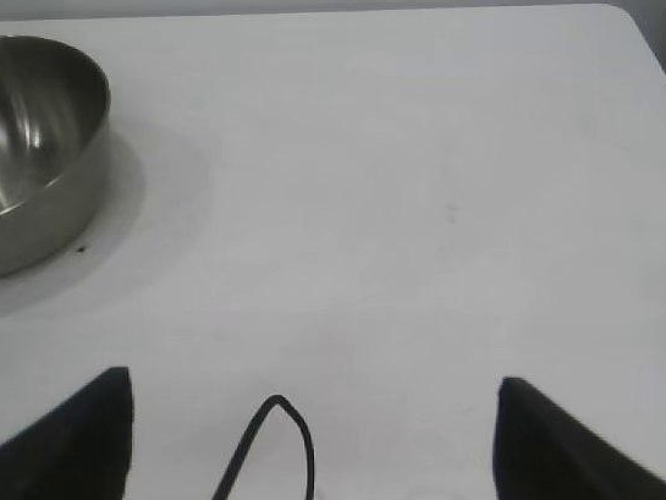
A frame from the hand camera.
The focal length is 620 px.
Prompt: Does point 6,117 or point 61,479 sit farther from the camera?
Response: point 6,117

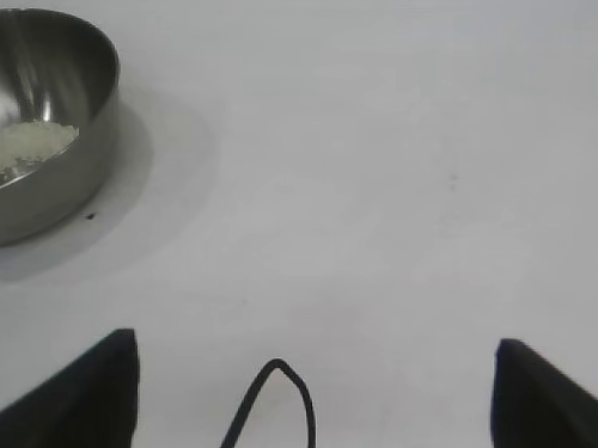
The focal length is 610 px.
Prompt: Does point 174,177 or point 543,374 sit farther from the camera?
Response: point 174,177

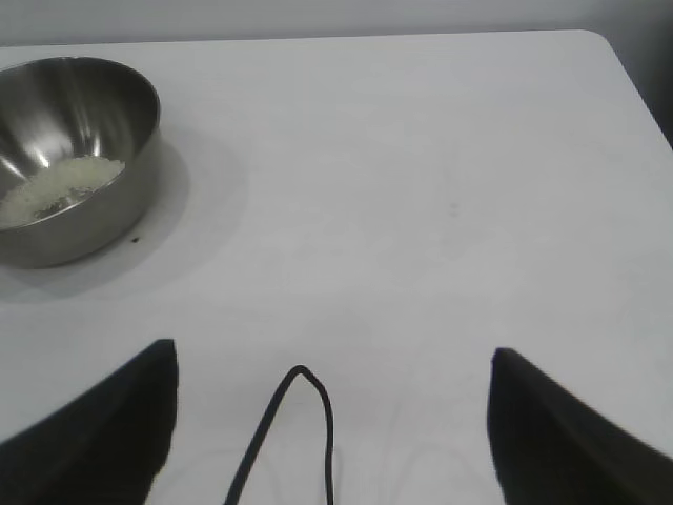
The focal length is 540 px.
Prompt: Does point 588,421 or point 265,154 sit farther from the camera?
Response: point 265,154

